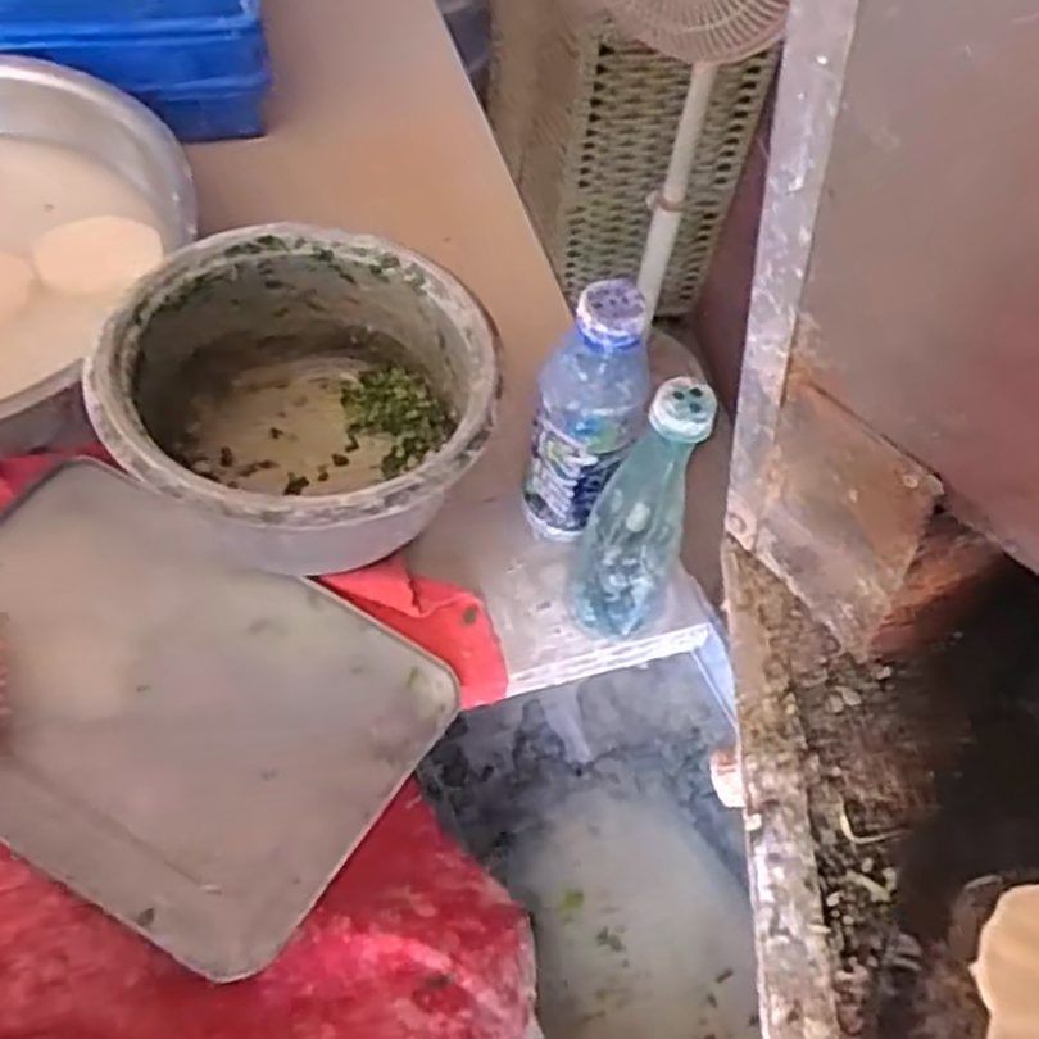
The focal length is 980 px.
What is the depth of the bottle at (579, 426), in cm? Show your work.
Opposite edges: (612, 278), (570, 540)
Physical size ~ 17.2 cm
Apparent size = sqrt((612 - 570)**2 + (540 - 278)**2) = 265 px
Depth = focal length * physical size / apparent size = 980 * 17.2 / 265 = 63.6 cm
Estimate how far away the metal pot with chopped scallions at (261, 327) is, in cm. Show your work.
Opposite edges: (83, 393), (502, 393)
Physical size ~ 29.1 cm
Apparent size = 502 - 83 = 419 px
Depth = focal length * physical size / apparent size = 980 * 29.1 / 419 = 68.1 cm
